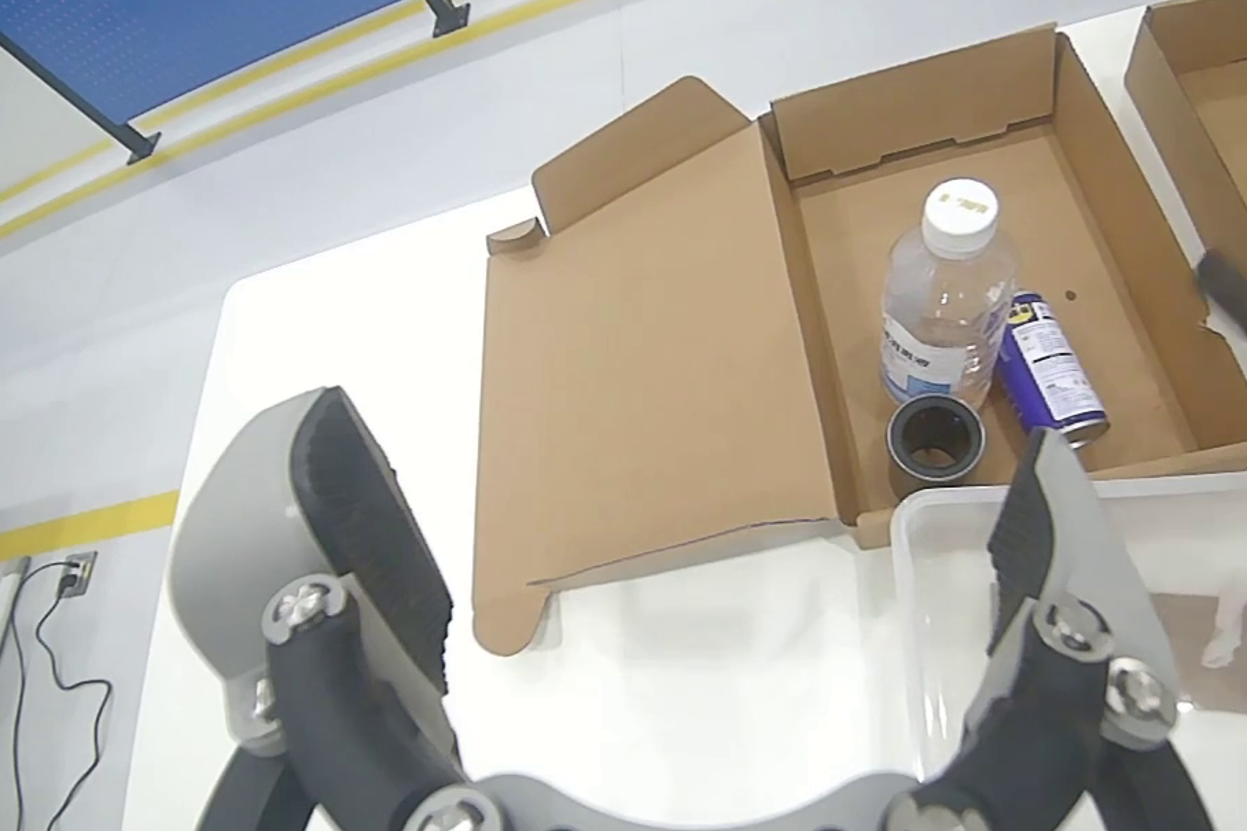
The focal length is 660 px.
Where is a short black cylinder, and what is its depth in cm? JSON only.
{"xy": [937, 437], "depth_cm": 36.4}
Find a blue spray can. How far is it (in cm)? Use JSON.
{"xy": [1054, 364], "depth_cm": 37.5}
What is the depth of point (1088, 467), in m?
0.387
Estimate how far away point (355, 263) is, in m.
0.649
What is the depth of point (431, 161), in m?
2.019
